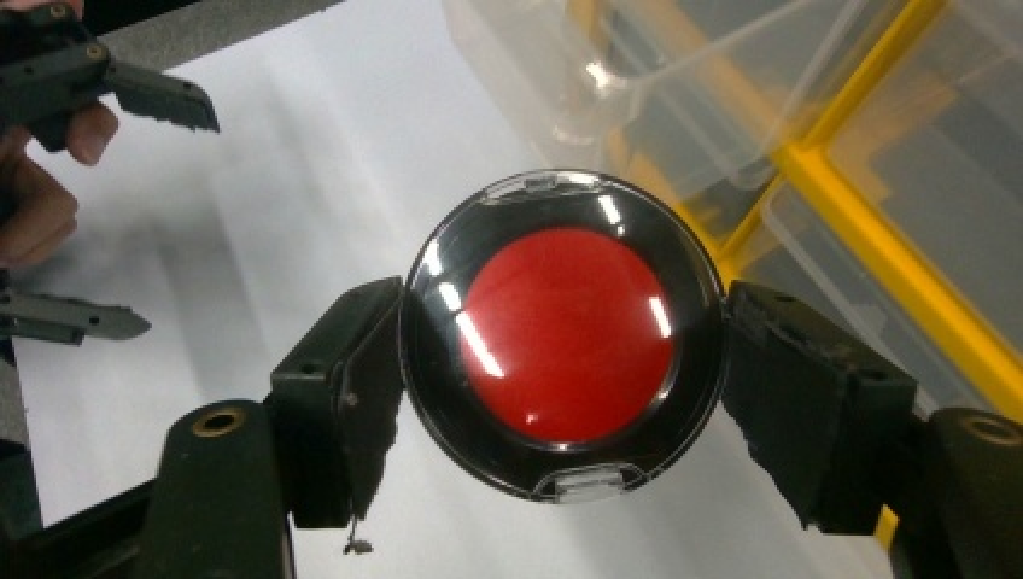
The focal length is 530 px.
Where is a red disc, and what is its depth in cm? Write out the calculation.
Position in the image: (563, 319)
Edge pixels: (549, 229), (581, 439)
Size in the image = sqrt((581 - 549)^2 + (439 - 229)^2) = 212 px
Physical size: about 3.4 cm
Distance from the camera = focal length * physical size / size in the image = 530 * 3.4 / 212 = 8.5 cm
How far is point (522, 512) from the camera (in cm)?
25.8
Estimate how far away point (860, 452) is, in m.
0.06
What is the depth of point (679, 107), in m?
0.12
